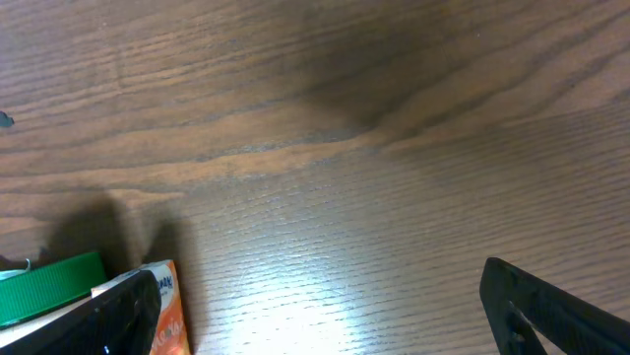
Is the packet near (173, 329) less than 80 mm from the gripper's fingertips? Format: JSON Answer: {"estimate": false}
